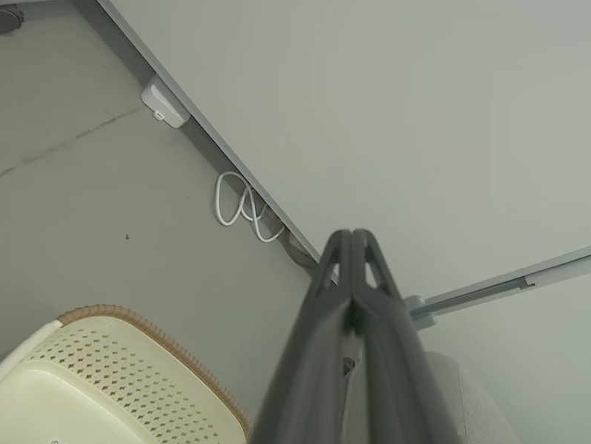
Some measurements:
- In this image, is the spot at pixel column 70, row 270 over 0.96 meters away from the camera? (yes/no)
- no
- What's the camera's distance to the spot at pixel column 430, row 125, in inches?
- about 25.5 inches
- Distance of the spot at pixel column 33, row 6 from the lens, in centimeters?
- about 65.4 centimeters
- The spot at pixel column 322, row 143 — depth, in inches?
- about 28.7 inches
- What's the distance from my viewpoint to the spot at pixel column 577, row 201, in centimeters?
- about 64.6 centimeters
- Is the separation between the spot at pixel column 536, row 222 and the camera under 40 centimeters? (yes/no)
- no
